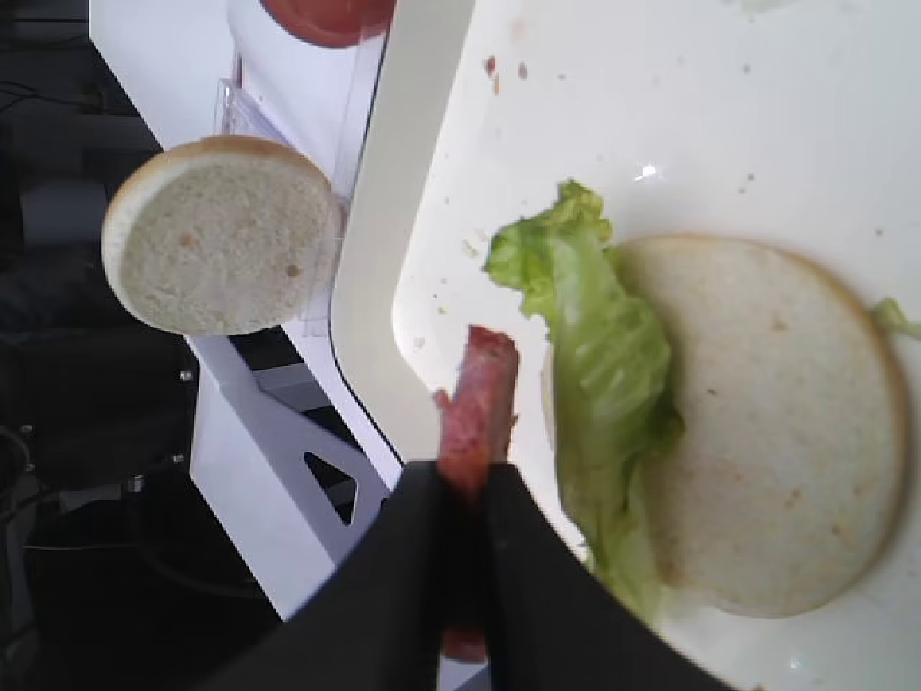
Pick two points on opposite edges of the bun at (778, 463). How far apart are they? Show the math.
Actual span ≈ 8.0 cm
Edges: (754, 243), (795, 613)
Span in the image = √((795 - 754)² + (613 - 243)²) = 372 px
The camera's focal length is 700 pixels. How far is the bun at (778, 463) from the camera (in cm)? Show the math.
Depth = focal length · actual span / span in the image = 700 · 8.0 / 372 = 15.1 cm
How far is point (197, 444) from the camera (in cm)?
45.2
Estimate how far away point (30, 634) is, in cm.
50.8
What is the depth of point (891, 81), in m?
0.135
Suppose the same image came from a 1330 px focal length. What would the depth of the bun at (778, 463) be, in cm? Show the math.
Depth = focal length · actual span / span in the image = 1330 · 8.0 / 372 = 28.6 cm
